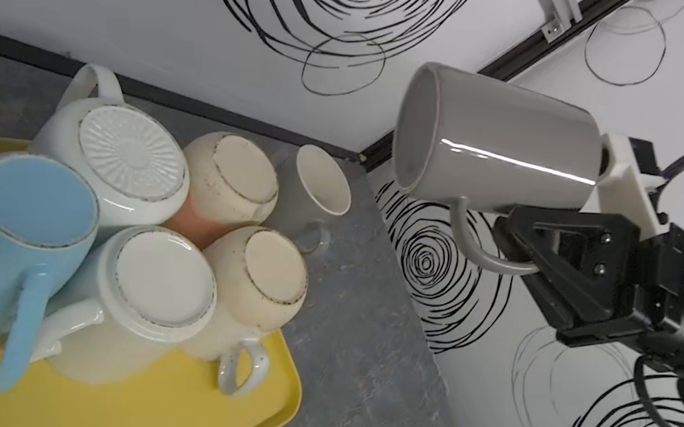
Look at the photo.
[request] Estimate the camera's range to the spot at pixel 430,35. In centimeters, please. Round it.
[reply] It's roughly 65 centimeters from the lens.
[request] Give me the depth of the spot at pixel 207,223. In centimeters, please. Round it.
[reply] Roughly 43 centimeters from the viewpoint.
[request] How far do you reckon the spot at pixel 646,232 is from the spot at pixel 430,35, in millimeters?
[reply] Around 451 millimeters, point to point.
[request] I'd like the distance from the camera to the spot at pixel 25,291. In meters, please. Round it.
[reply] About 0.30 meters from the camera.
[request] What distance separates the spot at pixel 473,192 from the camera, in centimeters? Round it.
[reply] Maybe 26 centimeters.
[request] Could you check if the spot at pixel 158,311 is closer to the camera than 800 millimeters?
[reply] Yep.
